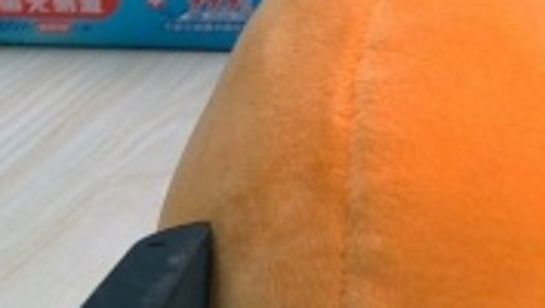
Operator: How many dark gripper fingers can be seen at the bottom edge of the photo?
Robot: One dark gripper finger can be seen.
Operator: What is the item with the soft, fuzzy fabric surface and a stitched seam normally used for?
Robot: Cuddling or playing
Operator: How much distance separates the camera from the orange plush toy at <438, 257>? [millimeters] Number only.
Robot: 76
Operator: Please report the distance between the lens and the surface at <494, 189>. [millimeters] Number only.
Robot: 79
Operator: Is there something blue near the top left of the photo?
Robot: Yes, there is.
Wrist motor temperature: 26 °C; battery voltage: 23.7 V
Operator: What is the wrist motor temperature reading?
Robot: The wrist motor temperature is 26 °C.
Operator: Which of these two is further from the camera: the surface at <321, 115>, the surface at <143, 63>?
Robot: surface at <143, 63>
